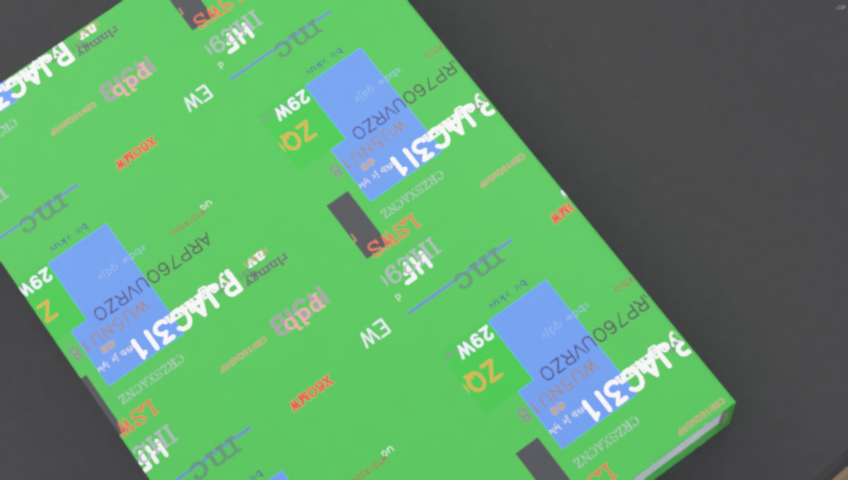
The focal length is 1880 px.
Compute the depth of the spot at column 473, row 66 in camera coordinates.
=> Roughly 63.5 centimetres.
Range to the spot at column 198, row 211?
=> Roughly 59.4 centimetres.
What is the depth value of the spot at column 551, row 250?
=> Roughly 58.1 centimetres.
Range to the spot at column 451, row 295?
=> Roughly 57.8 centimetres.
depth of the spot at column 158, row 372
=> Roughly 57.8 centimetres.
